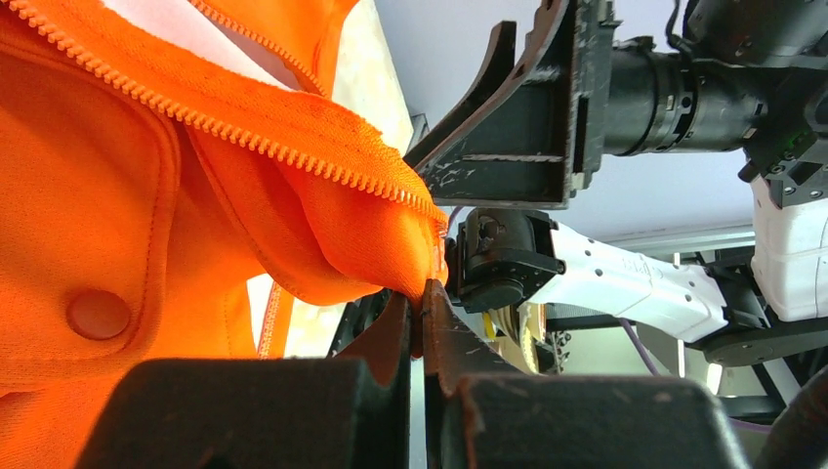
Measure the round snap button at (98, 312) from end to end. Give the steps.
Physical size ≈ 1.5 cm
Edge pixels: (90, 338), (106, 291)
Size in the image = √((106 − 90)² + (338 − 291)²) = 50 px
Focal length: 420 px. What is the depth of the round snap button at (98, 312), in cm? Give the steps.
Depth = focal length × physical size / size in the image = 420 × 1.5 / 50 = 12.6 cm
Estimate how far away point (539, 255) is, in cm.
35.1
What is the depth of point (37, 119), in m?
0.123
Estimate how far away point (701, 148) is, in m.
0.246
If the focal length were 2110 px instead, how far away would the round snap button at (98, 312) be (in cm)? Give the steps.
Depth = focal length × physical size / size in the image = 2110 × 1.5 / 50 = 63.3 cm
